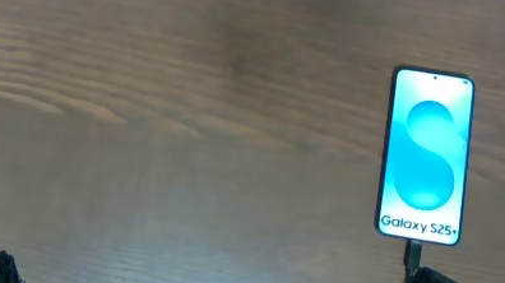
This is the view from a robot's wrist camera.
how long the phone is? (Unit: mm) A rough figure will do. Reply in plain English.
I make the phone about 156 millimeters.
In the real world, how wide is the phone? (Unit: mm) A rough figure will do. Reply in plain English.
Somewhere near 74 millimeters.
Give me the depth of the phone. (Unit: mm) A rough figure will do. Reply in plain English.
Approximately 377 millimeters.
